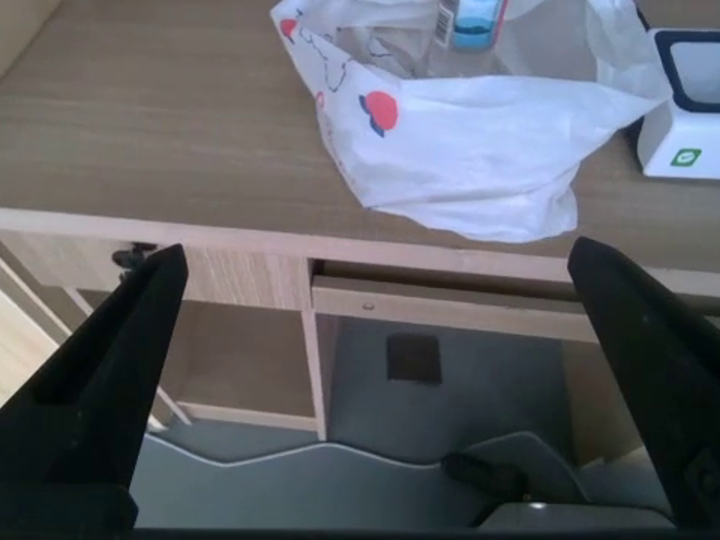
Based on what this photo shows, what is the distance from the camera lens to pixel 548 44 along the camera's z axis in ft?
1.565

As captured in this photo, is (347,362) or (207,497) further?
(347,362)

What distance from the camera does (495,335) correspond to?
113.3 centimetres

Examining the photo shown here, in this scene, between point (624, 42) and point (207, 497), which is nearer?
point (624, 42)

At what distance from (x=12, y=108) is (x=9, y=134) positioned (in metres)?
0.037

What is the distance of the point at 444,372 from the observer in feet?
3.523

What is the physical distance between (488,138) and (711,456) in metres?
0.262

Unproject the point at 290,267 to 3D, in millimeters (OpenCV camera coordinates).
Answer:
(-63, -1, 442)

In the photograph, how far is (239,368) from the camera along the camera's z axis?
0.945 metres

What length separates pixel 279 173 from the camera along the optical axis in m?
0.411

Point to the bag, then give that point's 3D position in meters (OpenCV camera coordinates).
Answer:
[452,135], at (0.057, -0.084, 0.318)

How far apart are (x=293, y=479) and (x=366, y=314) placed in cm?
57.9

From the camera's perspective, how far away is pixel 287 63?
498 mm

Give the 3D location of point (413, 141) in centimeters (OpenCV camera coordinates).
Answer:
(3.4, -8.2, 32.5)

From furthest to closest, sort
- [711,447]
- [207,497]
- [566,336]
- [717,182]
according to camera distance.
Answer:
[207,497]
[566,336]
[717,182]
[711,447]

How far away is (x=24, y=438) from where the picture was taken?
7.1 centimetres

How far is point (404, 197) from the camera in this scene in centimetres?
35.5

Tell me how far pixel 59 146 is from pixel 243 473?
719 mm
